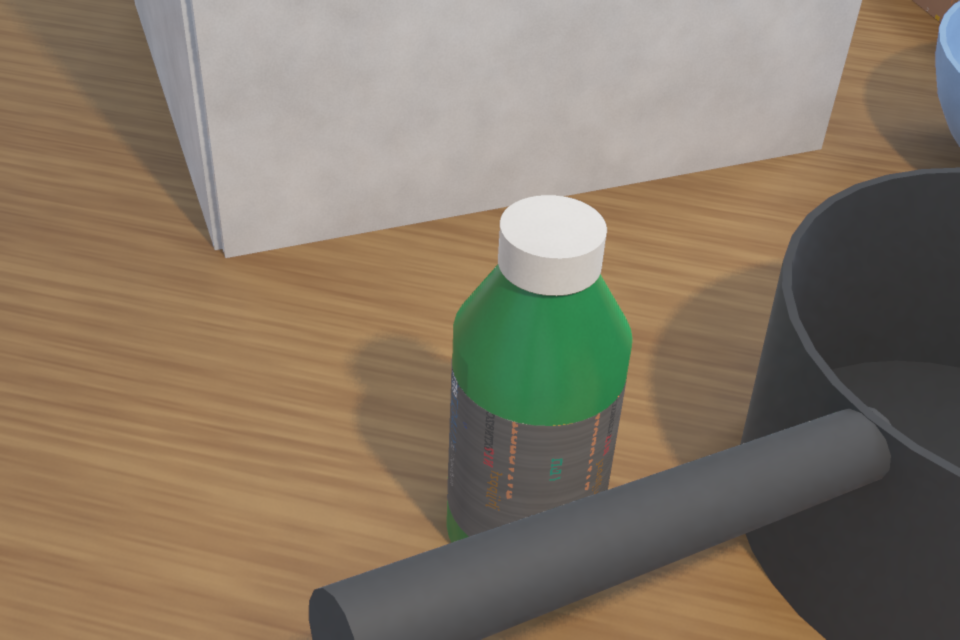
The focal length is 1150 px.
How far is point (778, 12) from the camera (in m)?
0.540
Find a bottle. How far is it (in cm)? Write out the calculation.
Pixel: (536, 371)
Opposite edges: (451, 367), (626, 373)
Size in the image = sqrt((626 - 451)**2 + (373 - 367)**2) = 175 px
Physical size ~ 5.2 cm
Distance = focal length * physical size / size in the image = 1150 * 5.2 / 175 = 34.2 cm
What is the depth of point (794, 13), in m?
0.544
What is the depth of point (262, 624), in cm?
37.2
